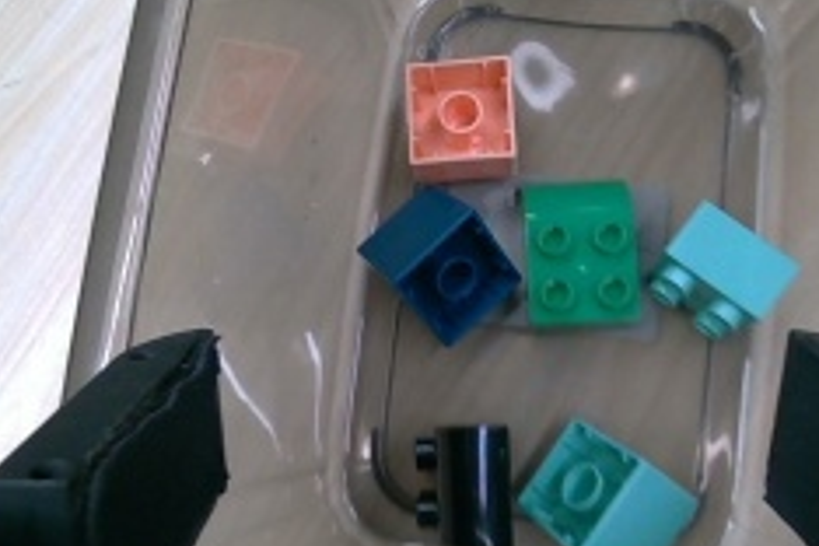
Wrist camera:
Question: please estimate depth for the blue sloped plastic brick located at (432, 250)
Report lengths in m. Number only.
Answer: 0.219

Question: how wide the blue sloped plastic brick located at (432, 250) is, in m? Number only.
Answer: 0.040

